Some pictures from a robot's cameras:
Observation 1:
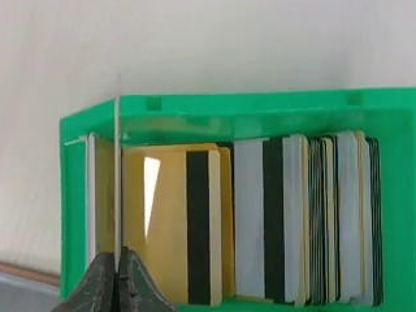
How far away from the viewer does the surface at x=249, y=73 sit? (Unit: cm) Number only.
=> 32.0
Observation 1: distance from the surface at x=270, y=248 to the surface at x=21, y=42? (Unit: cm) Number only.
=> 19.8
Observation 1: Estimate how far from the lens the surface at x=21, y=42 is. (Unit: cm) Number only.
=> 31.6
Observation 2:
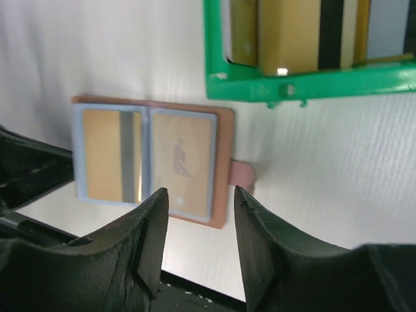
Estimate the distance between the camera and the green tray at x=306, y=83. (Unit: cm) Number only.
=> 10.9
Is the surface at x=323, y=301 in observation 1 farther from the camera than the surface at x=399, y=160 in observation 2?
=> yep
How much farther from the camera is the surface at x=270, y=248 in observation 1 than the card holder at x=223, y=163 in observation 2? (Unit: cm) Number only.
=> 7.2
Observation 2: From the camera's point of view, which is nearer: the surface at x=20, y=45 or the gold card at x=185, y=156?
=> gold card at x=185, y=156
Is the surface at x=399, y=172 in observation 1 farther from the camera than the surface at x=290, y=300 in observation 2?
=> yep
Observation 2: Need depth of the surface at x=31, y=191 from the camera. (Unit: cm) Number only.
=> 22.5
